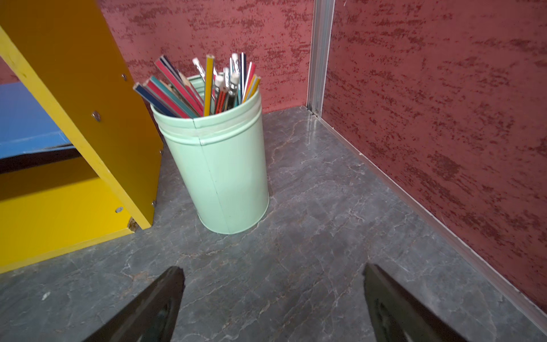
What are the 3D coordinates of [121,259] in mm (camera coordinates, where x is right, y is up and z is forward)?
(-180, -104, 233)

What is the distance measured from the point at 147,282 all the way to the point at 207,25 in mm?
414

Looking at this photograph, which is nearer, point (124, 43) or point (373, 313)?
point (373, 313)

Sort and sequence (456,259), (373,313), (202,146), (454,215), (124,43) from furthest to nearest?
(124,43) > (454,215) > (456,259) > (202,146) > (373,313)

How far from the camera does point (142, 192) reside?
25.8cm

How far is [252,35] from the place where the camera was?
41.4cm

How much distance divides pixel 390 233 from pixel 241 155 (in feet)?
0.679

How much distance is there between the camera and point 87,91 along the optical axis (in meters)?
0.192

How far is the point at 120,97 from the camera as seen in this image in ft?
0.847

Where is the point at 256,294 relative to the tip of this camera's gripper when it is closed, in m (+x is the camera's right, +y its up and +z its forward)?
(-0.014, -0.073, 0.104)

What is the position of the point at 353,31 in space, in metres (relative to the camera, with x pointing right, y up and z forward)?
(0.164, 0.247, 0.373)

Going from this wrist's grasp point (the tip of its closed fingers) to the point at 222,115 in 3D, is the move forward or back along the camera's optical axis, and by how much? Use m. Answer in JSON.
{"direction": "forward", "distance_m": 0.055}

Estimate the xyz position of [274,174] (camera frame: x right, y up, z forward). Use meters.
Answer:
(0.007, -0.011, 0.325)

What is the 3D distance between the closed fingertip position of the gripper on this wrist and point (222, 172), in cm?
10.9

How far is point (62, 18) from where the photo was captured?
0.593 ft

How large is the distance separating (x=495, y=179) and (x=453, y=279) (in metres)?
0.126

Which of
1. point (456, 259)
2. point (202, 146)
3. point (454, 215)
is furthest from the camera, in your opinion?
point (454, 215)

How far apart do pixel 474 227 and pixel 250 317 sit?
312 mm

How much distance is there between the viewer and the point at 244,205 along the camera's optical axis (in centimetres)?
22.6

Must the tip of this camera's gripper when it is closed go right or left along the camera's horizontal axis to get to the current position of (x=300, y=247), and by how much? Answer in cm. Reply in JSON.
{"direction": "right", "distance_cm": 3.6}

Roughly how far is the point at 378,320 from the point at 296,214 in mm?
184

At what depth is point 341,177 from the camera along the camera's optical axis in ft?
1.027

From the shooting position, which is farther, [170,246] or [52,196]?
[52,196]

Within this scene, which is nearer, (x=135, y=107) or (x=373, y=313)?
(x=373, y=313)

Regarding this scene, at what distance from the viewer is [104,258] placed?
23.5cm

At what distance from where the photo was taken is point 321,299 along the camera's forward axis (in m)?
0.194

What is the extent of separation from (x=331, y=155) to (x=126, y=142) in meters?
0.318
